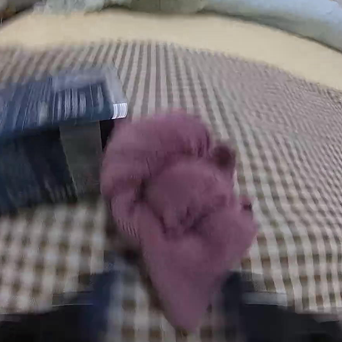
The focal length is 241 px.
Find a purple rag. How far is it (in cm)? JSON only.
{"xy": [171, 205], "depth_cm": 9.0}
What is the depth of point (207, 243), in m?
0.09
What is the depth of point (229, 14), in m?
0.67
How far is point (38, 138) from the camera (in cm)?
9.5
